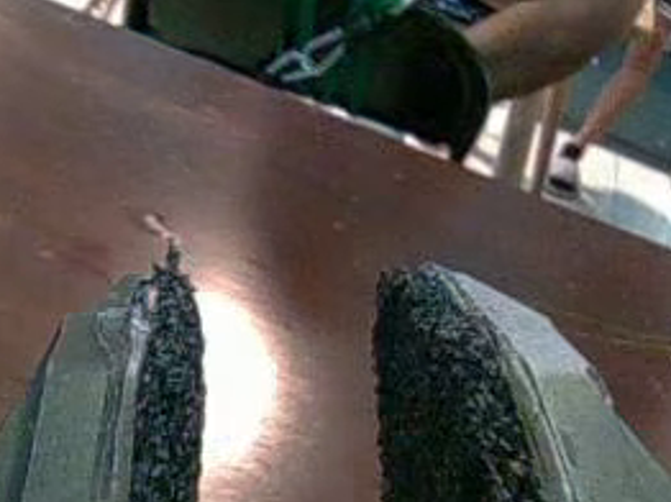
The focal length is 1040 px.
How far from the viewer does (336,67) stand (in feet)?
3.675

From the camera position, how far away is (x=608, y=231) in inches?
28.99

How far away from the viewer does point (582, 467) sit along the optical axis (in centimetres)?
8.1

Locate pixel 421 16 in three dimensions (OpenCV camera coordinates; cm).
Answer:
(8.5, -24.0, 108.1)

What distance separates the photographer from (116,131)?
1.970 feet

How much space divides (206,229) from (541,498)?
458 millimetres

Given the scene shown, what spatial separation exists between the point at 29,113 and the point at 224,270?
0.169m

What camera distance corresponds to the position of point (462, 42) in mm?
1104

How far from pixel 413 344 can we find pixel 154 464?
0.030 meters

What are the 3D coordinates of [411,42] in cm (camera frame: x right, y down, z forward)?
(7.6, -21.7, 109.8)

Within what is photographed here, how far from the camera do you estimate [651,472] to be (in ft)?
0.272

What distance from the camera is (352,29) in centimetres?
108.9

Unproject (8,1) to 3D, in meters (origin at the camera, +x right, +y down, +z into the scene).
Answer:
(-0.242, -0.185, 0.744)

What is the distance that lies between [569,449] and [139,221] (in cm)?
44.5

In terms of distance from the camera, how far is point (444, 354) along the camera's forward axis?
95 mm

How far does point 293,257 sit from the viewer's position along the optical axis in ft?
1.758
